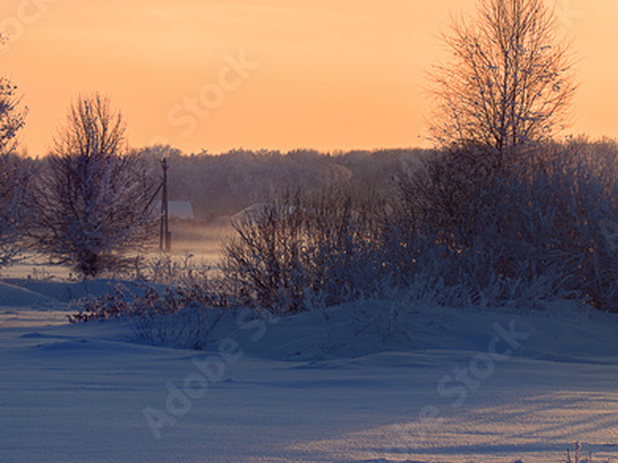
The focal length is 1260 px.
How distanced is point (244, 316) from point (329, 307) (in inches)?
49.8

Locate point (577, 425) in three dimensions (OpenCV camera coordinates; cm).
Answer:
(197, 141, 936)

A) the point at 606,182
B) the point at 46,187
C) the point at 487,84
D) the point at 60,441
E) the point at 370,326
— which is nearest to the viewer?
the point at 60,441

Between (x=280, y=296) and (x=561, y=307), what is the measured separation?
4.45 meters

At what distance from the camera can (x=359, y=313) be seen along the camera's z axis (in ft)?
51.2

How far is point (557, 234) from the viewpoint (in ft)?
60.1

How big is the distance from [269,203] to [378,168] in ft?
8.08

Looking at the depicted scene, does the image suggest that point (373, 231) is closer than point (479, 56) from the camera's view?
Yes

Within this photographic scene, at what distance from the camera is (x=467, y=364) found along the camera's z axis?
1384 cm

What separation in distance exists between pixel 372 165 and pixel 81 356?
8.70 metres

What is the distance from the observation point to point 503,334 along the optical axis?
1539 cm

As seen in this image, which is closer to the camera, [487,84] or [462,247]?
[462,247]

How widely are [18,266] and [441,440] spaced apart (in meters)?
39.3

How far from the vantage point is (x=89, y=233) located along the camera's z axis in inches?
1522

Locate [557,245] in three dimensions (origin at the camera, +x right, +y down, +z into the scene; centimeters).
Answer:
(358, 20, 1829)

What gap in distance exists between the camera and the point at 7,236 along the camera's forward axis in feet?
97.7

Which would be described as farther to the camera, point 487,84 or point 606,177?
point 487,84

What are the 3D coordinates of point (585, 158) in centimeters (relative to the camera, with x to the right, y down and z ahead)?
(418, -110, 1904)

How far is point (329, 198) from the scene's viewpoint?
1928 cm

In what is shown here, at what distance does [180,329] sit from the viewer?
17.3m

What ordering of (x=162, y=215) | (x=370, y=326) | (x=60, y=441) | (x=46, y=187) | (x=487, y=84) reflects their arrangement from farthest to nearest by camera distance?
(x=162, y=215) > (x=46, y=187) > (x=487, y=84) > (x=370, y=326) > (x=60, y=441)

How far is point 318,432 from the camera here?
355 inches

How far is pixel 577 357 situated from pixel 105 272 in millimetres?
25705
